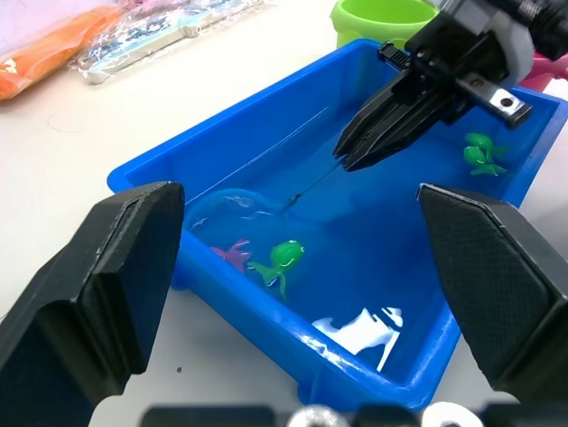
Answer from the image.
Depth of point [333, 89] from the viewer? -> 30.5 cm
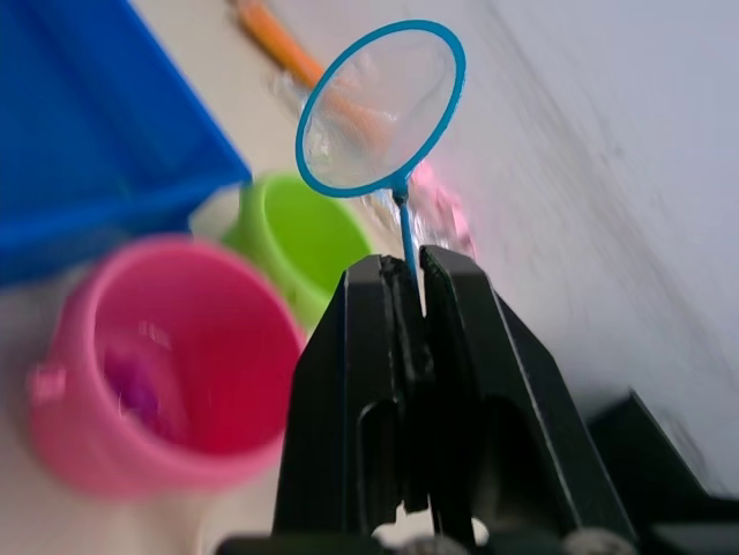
Depth of point [649, 283] from the viewer? -> 70.5 cm
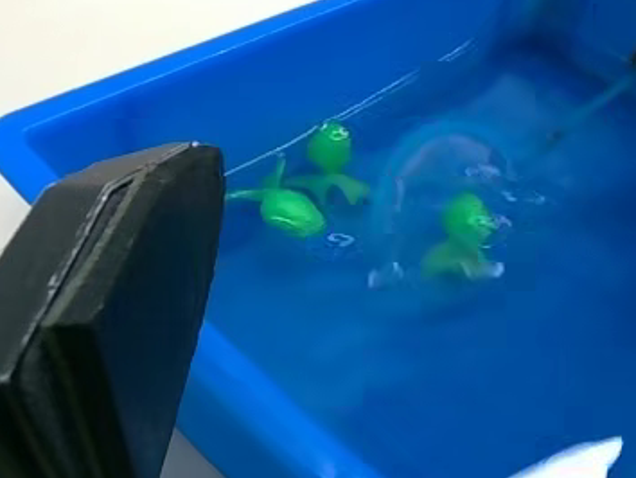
Depth of point [457, 196] from the viewer? -> 26.4 cm
